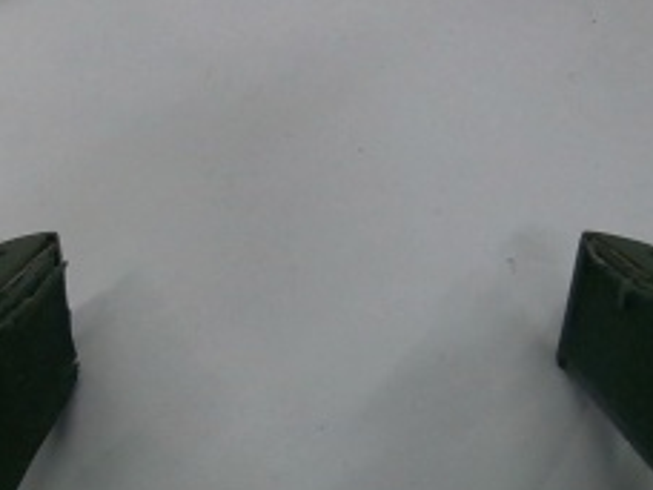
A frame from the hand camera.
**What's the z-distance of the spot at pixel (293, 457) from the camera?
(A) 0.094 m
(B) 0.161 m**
(A) 0.094 m

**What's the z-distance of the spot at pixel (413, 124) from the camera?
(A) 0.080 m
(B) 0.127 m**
(B) 0.127 m

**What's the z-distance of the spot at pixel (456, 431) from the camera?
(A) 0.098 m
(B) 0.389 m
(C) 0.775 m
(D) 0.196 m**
(A) 0.098 m

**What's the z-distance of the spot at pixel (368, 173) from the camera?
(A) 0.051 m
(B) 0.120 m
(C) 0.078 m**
(B) 0.120 m

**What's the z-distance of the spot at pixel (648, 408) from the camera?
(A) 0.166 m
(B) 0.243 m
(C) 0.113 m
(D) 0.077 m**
(D) 0.077 m

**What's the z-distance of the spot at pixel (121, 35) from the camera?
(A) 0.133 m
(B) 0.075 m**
(A) 0.133 m

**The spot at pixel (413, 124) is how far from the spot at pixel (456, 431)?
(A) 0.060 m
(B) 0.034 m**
(A) 0.060 m

